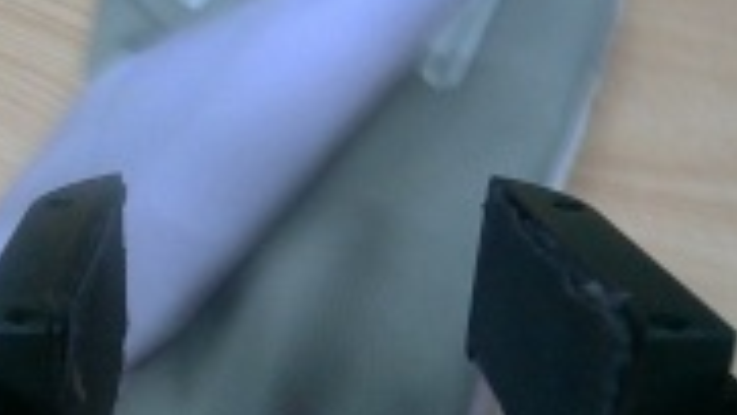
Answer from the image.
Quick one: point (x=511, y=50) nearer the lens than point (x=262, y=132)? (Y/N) N
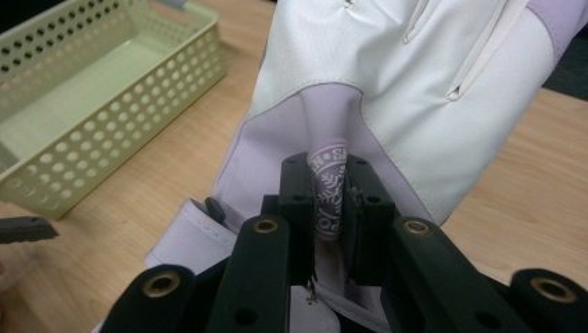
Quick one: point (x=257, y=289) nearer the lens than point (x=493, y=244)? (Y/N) Y
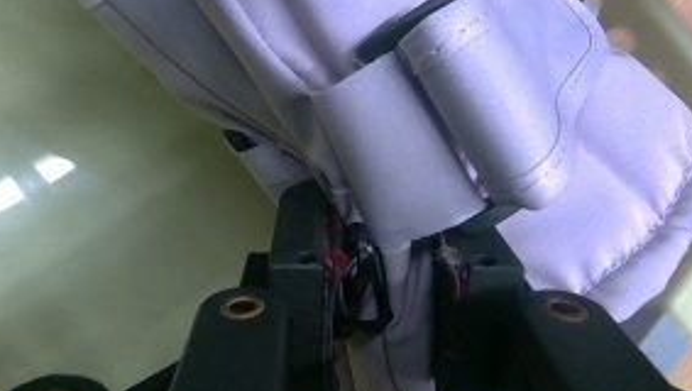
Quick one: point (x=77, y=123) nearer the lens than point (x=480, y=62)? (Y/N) N
